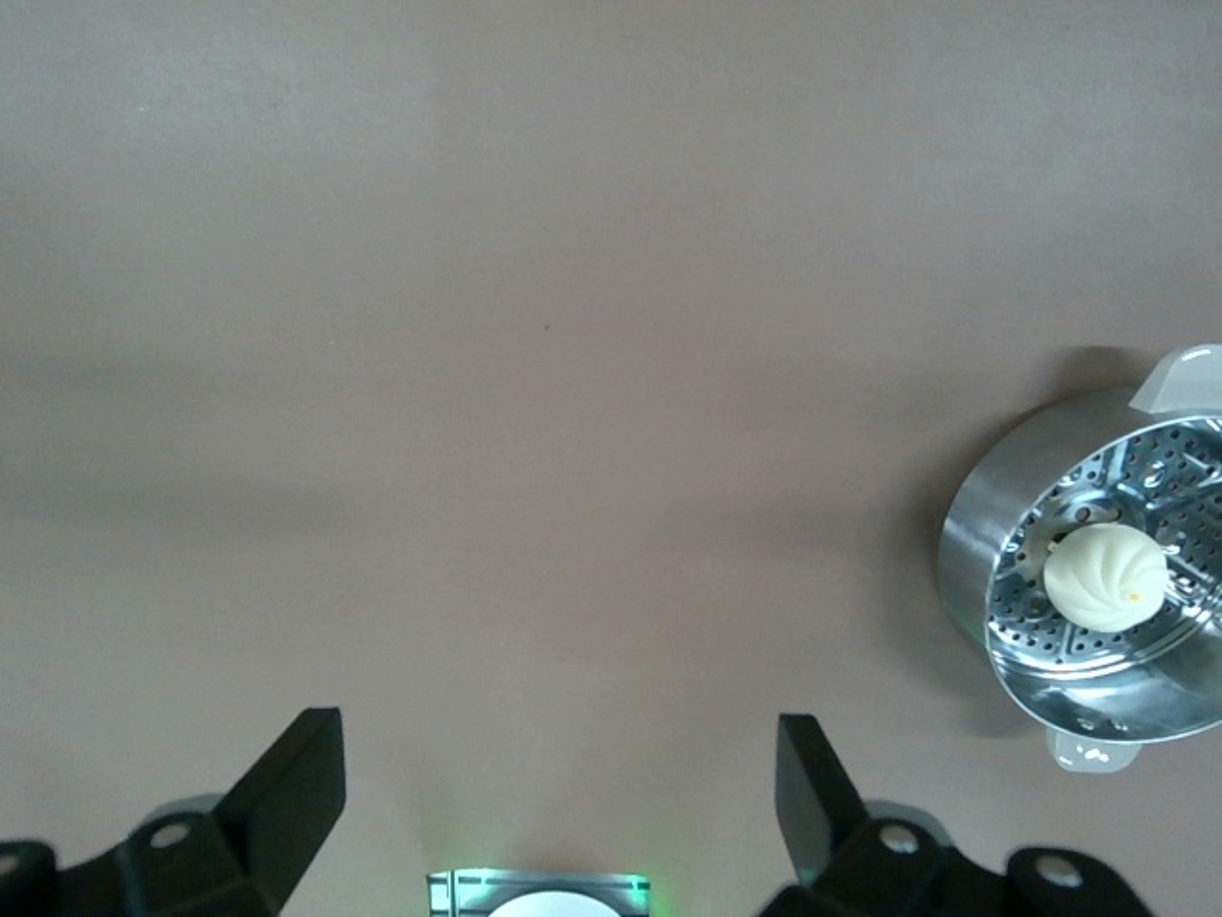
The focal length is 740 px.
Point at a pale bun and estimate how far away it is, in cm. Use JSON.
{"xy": [1102, 575], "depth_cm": 50.6}
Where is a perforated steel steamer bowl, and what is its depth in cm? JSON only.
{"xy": [974, 543], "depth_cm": 49.4}
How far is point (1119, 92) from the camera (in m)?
0.45
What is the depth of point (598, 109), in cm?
45.0
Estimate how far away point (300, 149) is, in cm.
45.6
